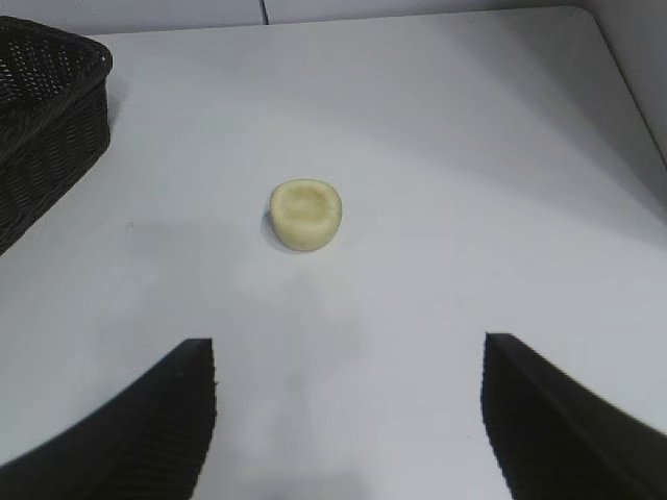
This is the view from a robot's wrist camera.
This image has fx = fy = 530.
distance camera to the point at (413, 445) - 334 mm
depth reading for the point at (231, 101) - 596 mm
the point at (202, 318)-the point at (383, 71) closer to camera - the point at (202, 318)
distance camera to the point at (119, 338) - 397 mm
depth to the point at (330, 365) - 373 mm
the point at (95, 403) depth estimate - 365 mm
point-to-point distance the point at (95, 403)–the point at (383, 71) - 454 mm
